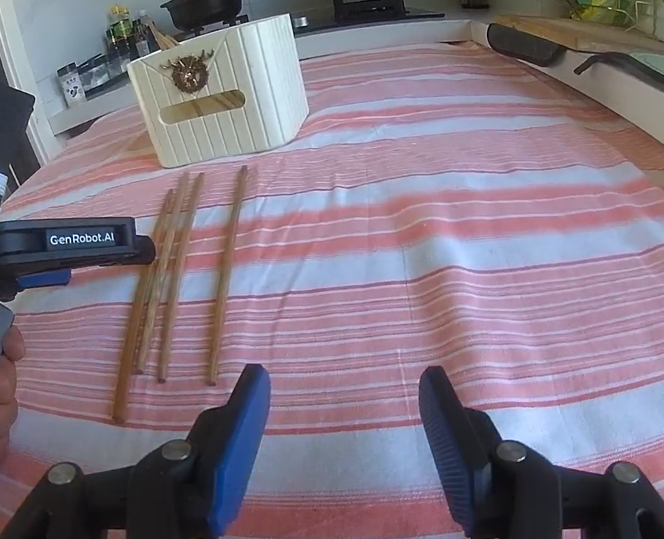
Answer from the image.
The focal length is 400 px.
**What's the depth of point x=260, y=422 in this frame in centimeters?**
10.3 cm

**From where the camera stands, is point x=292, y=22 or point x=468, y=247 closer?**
Point x=468, y=247

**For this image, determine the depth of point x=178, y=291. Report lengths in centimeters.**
22.7 cm

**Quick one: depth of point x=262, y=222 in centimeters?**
27.0 cm

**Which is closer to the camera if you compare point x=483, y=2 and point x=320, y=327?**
Point x=320, y=327

